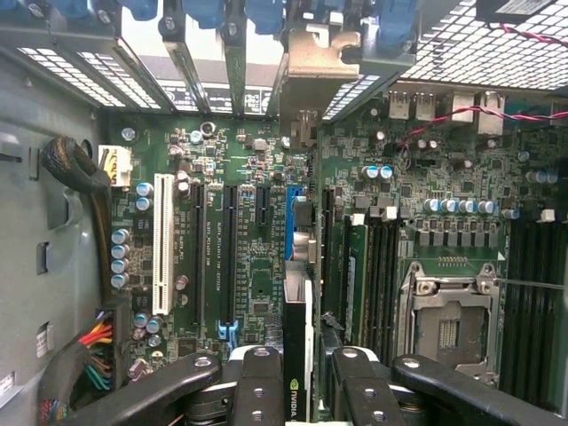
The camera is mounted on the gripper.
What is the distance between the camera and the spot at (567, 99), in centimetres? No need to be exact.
22

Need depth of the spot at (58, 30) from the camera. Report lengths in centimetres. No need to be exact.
11

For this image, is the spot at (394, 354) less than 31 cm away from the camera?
Yep

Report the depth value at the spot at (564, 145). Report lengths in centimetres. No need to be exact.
25

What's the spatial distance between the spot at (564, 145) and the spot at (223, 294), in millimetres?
266

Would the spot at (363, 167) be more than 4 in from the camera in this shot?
Yep

